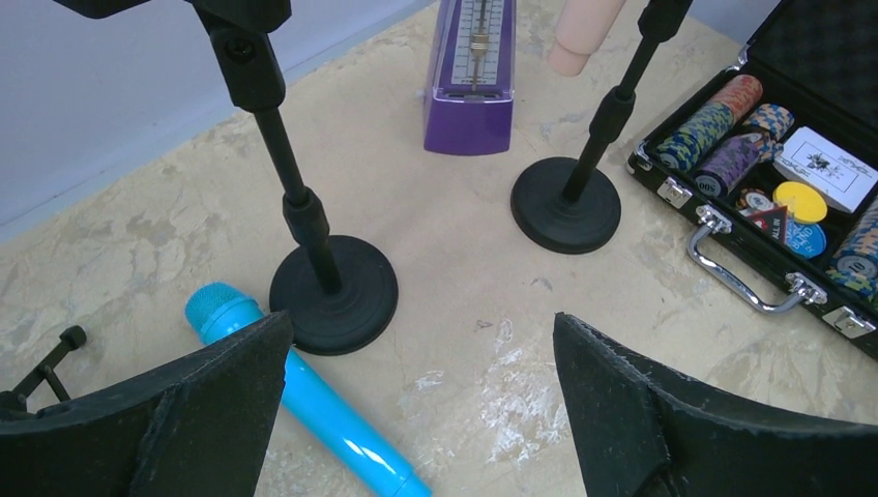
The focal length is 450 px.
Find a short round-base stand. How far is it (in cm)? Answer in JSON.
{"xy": [568, 227], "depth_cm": 42.4}
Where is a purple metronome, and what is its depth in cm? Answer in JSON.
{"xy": [467, 95], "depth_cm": 42.7}
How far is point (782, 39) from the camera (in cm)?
49.7
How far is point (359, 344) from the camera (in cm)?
36.7
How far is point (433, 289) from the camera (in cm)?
40.3
